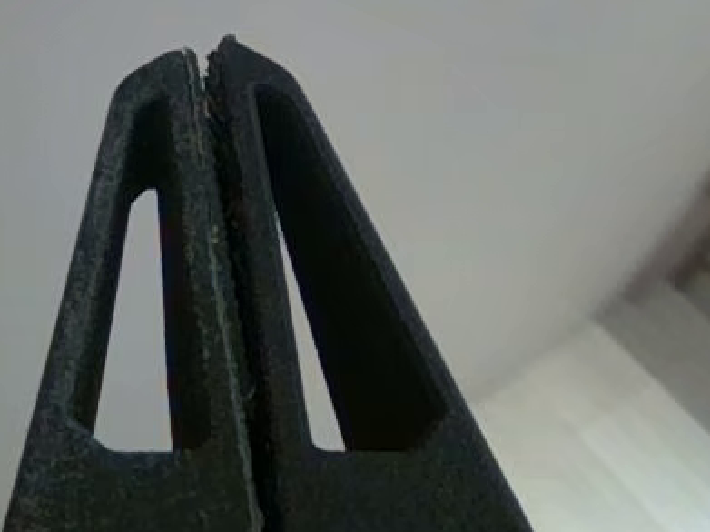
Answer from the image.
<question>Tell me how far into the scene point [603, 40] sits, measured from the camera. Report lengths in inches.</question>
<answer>29.0</answer>
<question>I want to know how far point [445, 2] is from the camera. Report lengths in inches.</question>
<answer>21.8</answer>
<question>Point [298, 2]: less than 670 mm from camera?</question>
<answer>Yes.</answer>
